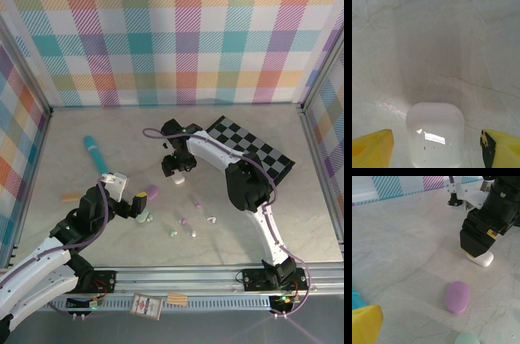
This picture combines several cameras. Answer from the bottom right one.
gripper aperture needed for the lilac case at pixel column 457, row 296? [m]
around 0.041 m
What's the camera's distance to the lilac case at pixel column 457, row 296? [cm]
around 24.8 cm
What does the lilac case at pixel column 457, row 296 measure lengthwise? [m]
around 0.059 m
